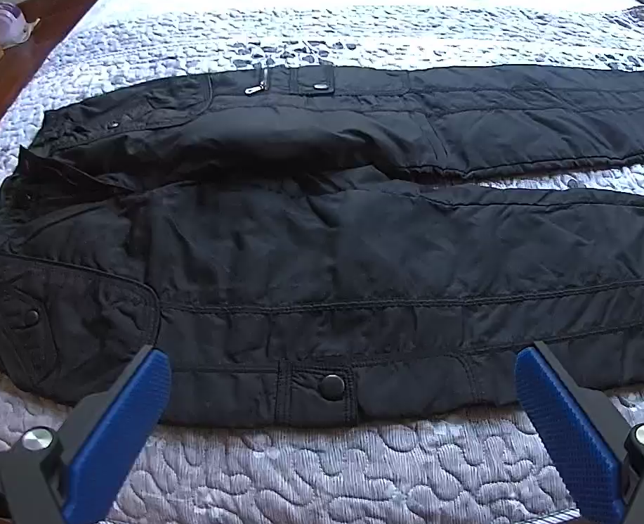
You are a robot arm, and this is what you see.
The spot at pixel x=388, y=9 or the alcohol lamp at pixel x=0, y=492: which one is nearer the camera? not in view
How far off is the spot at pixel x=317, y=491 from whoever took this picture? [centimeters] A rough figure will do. 27
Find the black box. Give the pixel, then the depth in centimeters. no black box in this image
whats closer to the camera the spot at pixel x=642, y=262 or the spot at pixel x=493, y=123 spot at pixel x=642, y=262
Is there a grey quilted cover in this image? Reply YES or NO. YES
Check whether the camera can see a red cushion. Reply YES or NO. NO
